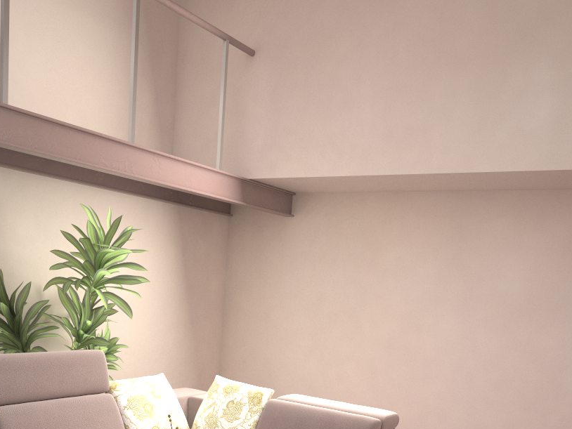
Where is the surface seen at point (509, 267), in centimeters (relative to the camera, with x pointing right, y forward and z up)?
(165, 470, -38)

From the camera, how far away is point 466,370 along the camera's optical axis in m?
4.75

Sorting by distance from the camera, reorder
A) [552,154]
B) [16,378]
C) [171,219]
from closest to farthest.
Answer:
[16,378] → [552,154] → [171,219]

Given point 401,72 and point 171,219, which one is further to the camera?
point 171,219

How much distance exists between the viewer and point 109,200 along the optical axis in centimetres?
505

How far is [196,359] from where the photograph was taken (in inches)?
228

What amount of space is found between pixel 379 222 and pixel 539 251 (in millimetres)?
1300

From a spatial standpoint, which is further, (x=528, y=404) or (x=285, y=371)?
(x=285, y=371)

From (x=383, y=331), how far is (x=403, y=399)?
1.93 ft

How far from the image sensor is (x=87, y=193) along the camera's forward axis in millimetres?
4882

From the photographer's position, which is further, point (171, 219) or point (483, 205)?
point (171, 219)

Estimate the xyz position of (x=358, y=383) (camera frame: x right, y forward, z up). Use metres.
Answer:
(0.61, 5.23, -1.41)

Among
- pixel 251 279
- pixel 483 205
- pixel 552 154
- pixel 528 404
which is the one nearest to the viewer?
pixel 552 154

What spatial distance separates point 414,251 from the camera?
513 cm

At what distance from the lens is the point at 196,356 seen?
580cm

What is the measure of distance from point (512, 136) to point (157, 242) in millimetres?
2884

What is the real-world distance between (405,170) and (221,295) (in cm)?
238

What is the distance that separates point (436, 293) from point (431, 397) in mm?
827

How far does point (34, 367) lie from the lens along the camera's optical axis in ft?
11.1

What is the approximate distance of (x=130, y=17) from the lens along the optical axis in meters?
5.44

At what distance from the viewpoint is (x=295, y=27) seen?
5212mm

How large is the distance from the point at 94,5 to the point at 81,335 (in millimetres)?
2519

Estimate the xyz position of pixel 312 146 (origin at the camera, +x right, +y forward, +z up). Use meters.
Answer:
(0.20, 4.99, 0.48)
